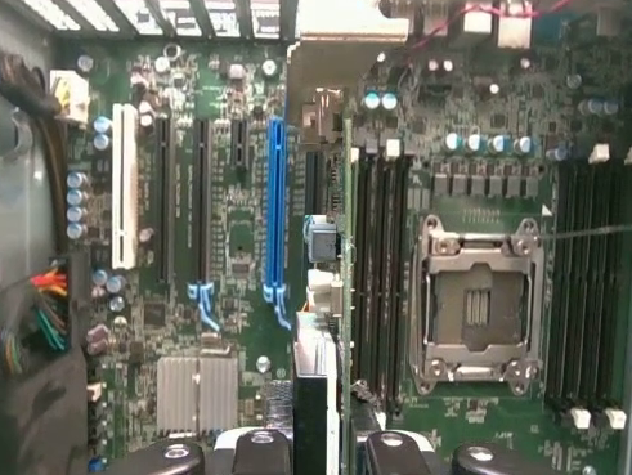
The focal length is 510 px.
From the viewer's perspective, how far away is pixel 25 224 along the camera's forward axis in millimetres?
243

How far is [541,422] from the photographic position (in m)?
0.301

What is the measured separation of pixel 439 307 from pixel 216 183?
14.3 centimetres

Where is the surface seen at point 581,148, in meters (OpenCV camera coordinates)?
(0.149, -0.050, 0.290)

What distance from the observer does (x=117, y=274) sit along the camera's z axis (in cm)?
27.5

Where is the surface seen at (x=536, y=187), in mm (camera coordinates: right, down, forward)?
(122, -28, 285)

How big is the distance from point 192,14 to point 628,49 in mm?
240

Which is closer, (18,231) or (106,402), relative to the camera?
(18,231)

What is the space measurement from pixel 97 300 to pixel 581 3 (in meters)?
0.299

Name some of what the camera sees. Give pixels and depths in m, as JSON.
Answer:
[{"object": "gpu", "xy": [310, 435], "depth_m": 0.120}]

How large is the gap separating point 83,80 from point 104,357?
0.151 meters

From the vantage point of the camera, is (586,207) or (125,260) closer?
(125,260)

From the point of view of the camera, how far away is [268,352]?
0.286 meters

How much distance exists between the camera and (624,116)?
291mm

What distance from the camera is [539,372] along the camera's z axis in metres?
0.298

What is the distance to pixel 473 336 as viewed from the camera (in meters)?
0.291

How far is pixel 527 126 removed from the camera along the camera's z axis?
0.289 metres

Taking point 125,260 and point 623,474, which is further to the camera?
point 623,474
